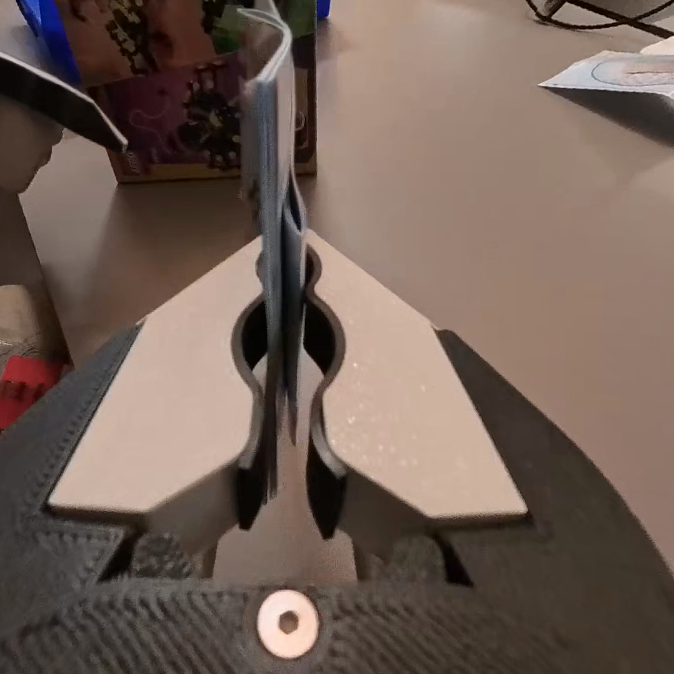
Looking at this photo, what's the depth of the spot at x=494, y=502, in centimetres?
about 7.1 centimetres
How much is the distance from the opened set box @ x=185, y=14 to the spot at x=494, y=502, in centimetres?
about 28.1 centimetres
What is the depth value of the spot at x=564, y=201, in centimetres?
about 33.2 centimetres
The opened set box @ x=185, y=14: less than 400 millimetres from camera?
yes
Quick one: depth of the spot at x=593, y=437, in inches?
about 9.3 inches
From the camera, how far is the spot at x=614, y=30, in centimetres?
about 48.6 centimetres
